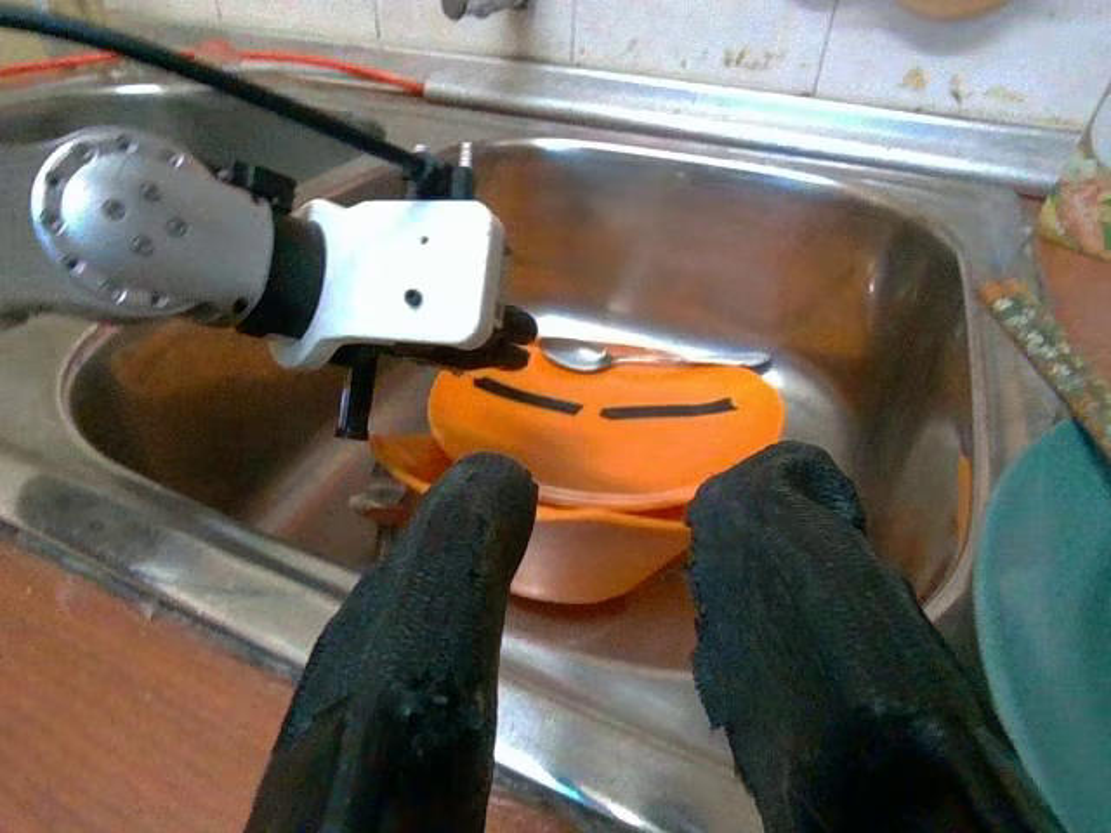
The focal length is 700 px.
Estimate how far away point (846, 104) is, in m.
0.474
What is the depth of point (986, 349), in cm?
28.1
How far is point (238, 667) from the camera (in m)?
0.169
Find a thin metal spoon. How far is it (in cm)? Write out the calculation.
Position in the image: (584, 356)
Opposite edges: (541, 353), (766, 367)
Size in pixels = √((766 - 541)² + (367 - 353)²) = 225 px
Real size ≈ 16.1 cm
Distance = focal length × real size / size in pixels = 700 × 16.1 / 225 = 50.1 cm
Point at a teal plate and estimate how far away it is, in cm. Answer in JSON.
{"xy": [1044, 568], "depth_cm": 15.7}
